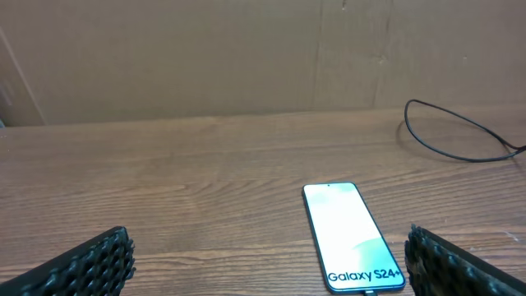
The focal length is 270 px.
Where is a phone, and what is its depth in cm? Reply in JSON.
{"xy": [360, 270], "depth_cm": 26.2}
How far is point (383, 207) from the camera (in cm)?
34.7
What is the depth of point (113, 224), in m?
0.331
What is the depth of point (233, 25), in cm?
53.4
